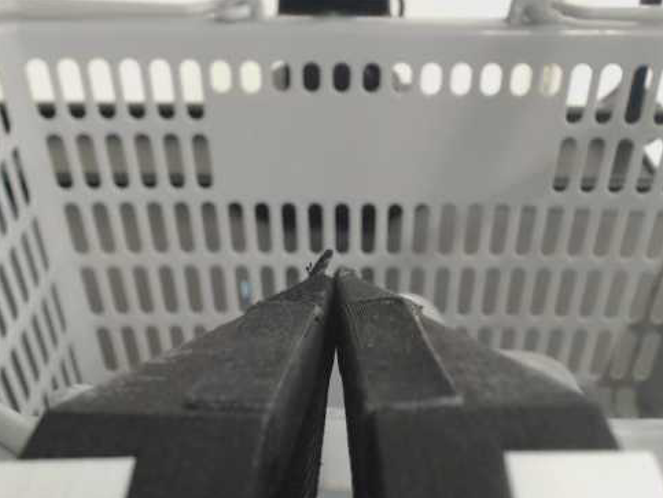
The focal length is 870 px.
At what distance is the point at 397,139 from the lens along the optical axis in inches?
19.96

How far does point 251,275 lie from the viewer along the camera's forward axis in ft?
1.80

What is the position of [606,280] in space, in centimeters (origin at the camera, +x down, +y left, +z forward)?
(2.0, -17.3, 54.7)

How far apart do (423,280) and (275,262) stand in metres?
0.09

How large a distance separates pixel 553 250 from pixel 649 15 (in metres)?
0.17

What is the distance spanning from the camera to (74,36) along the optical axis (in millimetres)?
453

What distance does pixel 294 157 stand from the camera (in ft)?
1.68

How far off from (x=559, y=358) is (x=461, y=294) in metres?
0.08

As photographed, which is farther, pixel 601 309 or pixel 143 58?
pixel 601 309

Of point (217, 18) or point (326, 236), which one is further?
point (326, 236)

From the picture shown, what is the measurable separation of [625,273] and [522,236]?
6.9 cm

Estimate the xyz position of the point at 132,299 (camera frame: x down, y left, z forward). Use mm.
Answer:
(32, 126, 557)

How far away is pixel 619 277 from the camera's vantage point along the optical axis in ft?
1.81

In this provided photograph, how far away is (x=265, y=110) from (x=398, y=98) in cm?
7.6

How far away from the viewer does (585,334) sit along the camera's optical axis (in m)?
0.57

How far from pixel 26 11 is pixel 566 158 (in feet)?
1.05

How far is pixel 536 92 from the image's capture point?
0.49 metres

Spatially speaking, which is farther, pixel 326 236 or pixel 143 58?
pixel 326 236

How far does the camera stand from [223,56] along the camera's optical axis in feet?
1.53

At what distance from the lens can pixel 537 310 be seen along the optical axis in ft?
1.87

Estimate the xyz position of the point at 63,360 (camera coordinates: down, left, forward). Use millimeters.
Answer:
(69, 165, 542)
